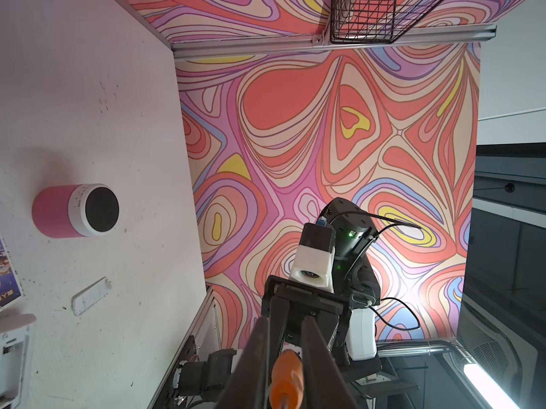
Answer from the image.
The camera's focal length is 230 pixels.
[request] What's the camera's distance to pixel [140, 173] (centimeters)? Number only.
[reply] 47.3
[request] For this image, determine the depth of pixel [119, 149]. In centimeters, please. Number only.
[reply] 41.7
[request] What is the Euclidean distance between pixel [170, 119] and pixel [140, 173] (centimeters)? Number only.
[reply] 20.3
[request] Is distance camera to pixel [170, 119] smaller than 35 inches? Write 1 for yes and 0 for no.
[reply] 1
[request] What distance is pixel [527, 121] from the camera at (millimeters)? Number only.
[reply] 1525
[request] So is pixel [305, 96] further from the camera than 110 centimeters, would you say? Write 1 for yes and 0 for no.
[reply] 0
